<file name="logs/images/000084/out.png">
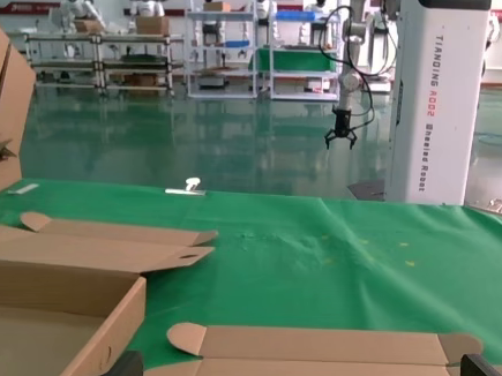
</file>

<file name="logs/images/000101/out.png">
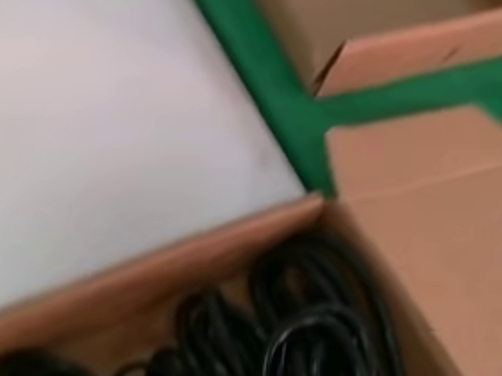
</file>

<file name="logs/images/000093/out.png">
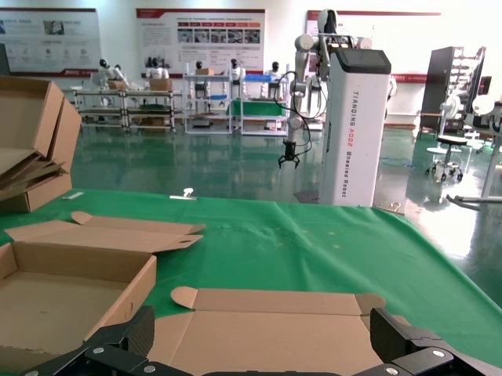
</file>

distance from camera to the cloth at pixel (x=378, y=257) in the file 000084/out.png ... 0.62 metres
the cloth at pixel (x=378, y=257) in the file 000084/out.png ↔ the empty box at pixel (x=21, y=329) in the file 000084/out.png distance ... 0.44 metres
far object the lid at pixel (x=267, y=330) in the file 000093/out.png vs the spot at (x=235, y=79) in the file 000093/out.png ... The spot at (x=235, y=79) in the file 000093/out.png
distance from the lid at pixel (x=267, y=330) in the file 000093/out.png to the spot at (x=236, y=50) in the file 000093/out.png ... 6.05 metres
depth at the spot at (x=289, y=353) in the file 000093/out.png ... 0.36 metres
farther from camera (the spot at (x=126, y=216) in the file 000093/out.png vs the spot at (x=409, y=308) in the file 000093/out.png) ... The spot at (x=126, y=216) in the file 000093/out.png
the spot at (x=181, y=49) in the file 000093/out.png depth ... 5.80 metres
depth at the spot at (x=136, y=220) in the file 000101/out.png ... 0.39 metres
